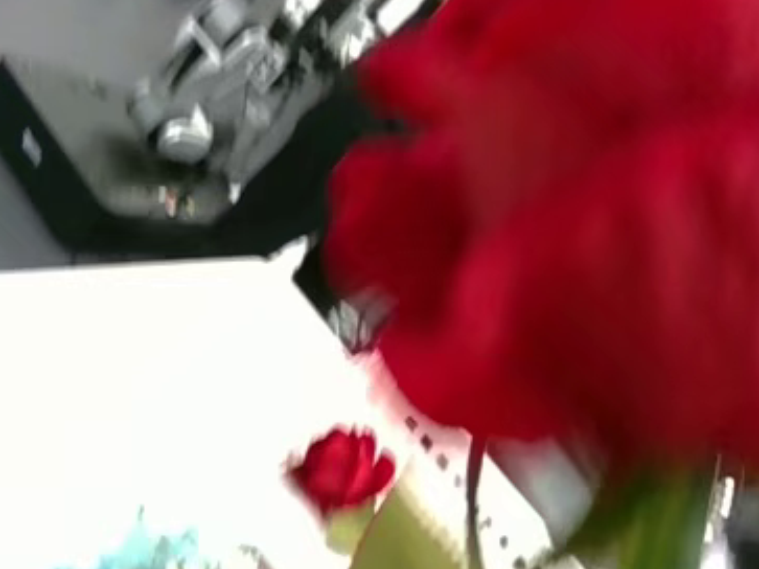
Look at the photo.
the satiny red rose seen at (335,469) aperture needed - 3.1 inches
